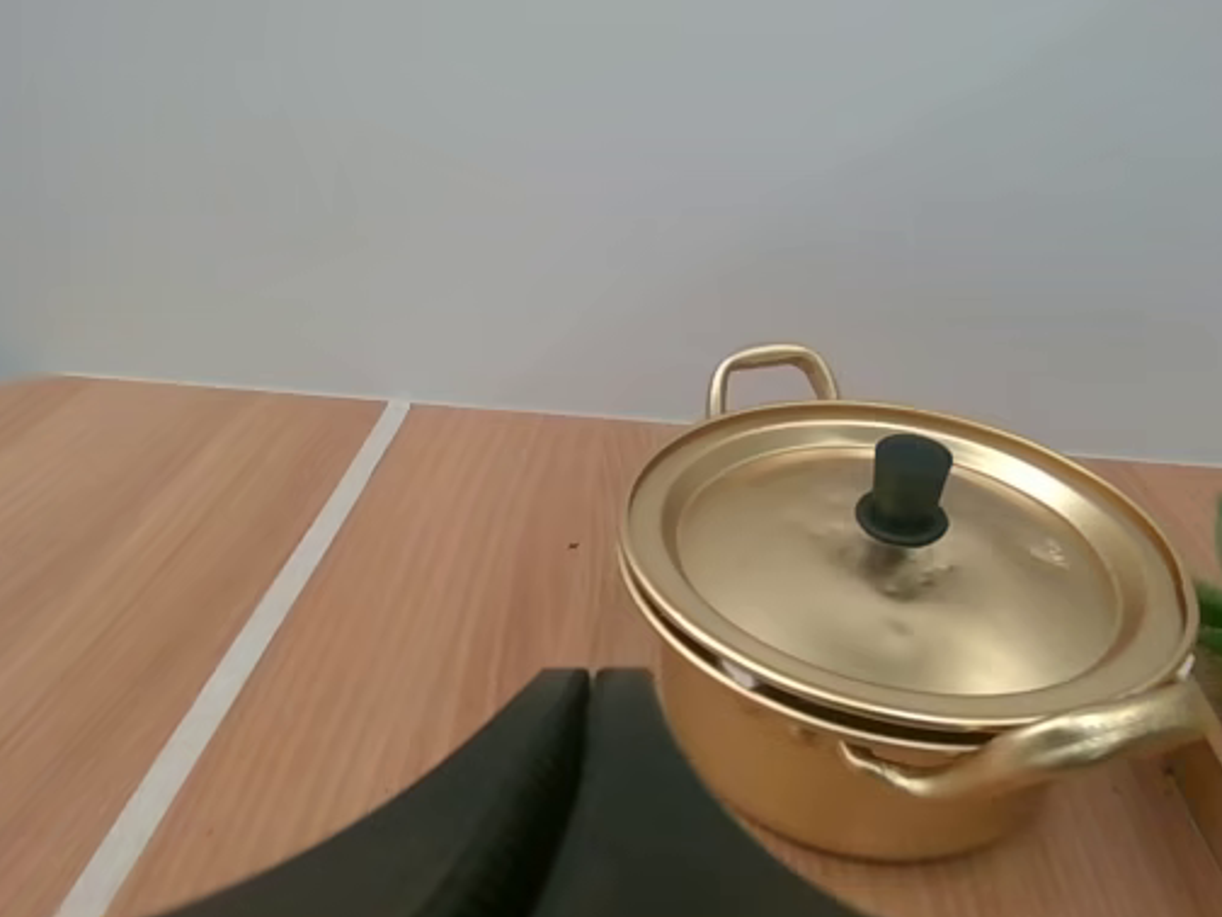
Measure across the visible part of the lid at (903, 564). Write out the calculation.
Real span ≈ 16.5 cm
Edge pixels: (652, 462), (1170, 674)
Span in pixels = √((1170 - 652)² + (674 - 462)²) = 560 px
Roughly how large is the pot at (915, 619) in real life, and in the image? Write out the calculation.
Real span ≈ 15.5 cm
Edge pixels: (624, 521), (1170, 748)
Span in pixels = √((1170 - 624)² + (748 - 521)²) = 591 px
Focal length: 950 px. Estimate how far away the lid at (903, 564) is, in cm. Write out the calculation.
Distance from the camera = focal length × real span / span in pixels = 950 × 16.5 / 560 = 28.0 cm
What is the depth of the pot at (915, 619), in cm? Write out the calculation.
Distance from the camera = focal length × real span / span in pixels = 950 × 15.5 / 591 = 24.9 cm
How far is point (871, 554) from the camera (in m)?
0.271
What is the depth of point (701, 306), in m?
0.460
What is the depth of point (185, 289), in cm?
46.1
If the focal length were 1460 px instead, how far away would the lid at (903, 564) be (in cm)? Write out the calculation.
Distance from the camera = focal length × real span / span in pixels = 1460 × 16.5 / 560 = 43.0 cm
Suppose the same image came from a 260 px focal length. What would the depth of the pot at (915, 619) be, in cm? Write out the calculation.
Distance from the camera = focal length × real span / span in pixels = 260 × 15.5 / 591 = 6.8 cm
